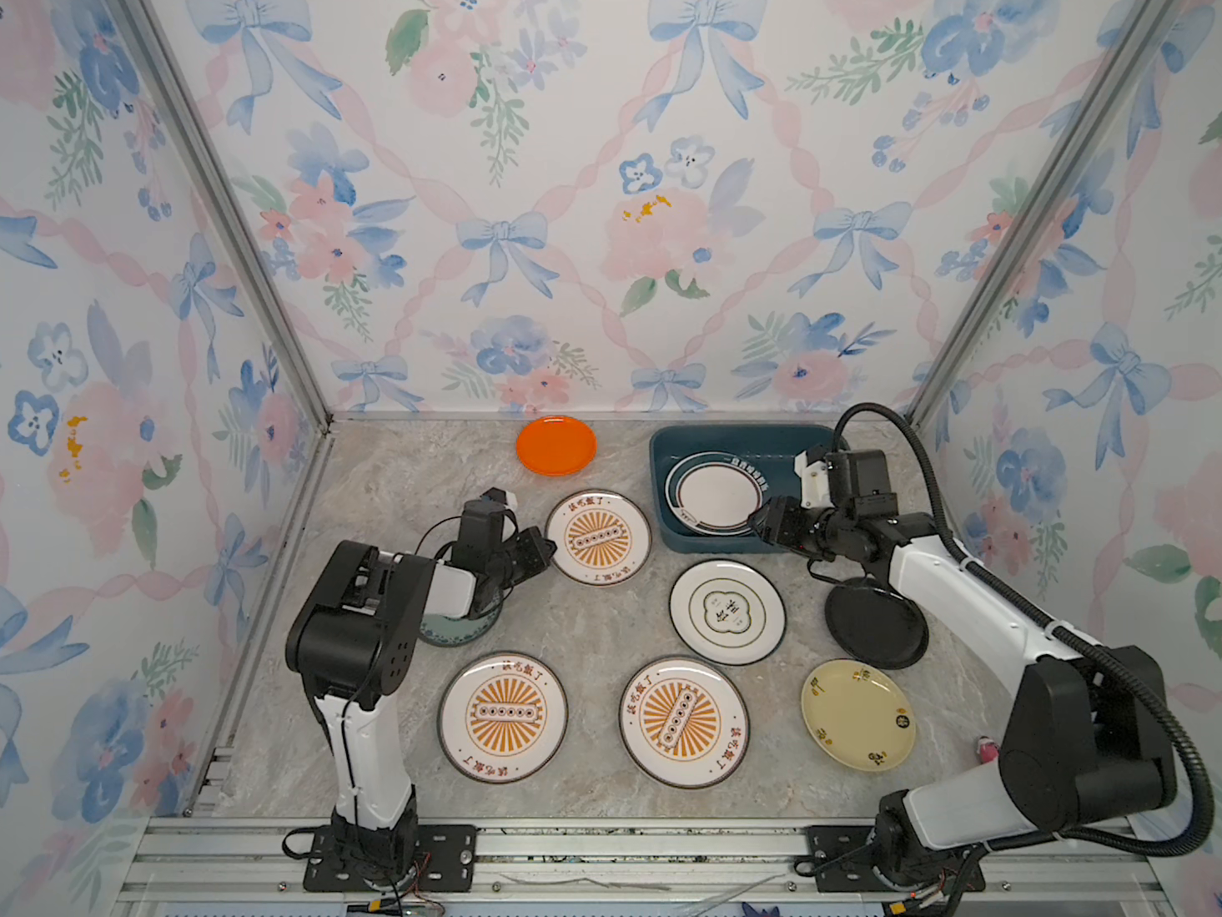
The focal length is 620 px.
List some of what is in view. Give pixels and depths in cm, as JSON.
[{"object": "pale yellow plate", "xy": [857, 715], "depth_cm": 86.2}, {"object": "orange plastic plate", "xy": [550, 445], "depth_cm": 118.3}, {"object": "black round plate", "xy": [873, 623], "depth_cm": 94.3}, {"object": "white flower-outline plate", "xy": [723, 612], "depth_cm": 96.3}]
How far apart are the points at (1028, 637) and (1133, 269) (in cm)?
60.2
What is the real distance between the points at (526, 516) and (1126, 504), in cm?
83.7
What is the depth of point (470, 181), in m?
0.92
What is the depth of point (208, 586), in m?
0.90
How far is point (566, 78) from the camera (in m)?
0.82
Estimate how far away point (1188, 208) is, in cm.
71.2
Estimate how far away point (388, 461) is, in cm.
115.8
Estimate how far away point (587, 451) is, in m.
1.16
